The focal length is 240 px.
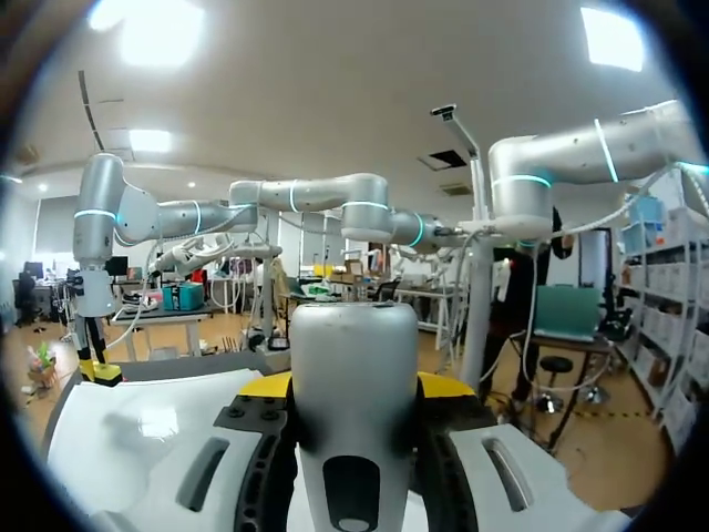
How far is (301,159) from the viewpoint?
10.271 feet

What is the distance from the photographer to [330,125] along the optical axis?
2.273 m

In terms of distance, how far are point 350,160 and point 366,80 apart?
1725 mm

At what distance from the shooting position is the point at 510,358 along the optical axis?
2.176 m

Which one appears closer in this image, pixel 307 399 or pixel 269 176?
pixel 307 399

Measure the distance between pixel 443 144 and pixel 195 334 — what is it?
3.240 m

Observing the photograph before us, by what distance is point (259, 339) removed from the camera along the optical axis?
2172 mm

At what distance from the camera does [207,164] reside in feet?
9.441

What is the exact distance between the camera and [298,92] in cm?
164.2

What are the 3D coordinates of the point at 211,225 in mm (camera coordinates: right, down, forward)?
(-409, -136, 540)

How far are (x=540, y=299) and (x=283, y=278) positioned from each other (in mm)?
2348

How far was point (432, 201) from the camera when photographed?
4841mm

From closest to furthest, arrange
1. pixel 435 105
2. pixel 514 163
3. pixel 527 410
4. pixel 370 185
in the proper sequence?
1. pixel 514 163
2. pixel 370 185
3. pixel 527 410
4. pixel 435 105

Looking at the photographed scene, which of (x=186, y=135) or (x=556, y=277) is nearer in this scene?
(x=186, y=135)

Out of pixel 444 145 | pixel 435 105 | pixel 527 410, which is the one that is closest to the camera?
pixel 527 410

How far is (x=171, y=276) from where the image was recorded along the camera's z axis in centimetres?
364.4

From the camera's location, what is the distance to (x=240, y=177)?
3.416 m

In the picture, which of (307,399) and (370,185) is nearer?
(307,399)

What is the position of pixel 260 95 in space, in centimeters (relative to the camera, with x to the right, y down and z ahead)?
(-94.8, -171.1, 160.0)

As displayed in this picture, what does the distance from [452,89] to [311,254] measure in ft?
13.605

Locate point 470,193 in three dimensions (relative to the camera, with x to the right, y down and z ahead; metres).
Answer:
(2.229, -1.655, 4.184)

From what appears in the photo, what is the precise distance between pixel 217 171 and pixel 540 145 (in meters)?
4.139

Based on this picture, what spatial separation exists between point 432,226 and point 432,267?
302.8cm
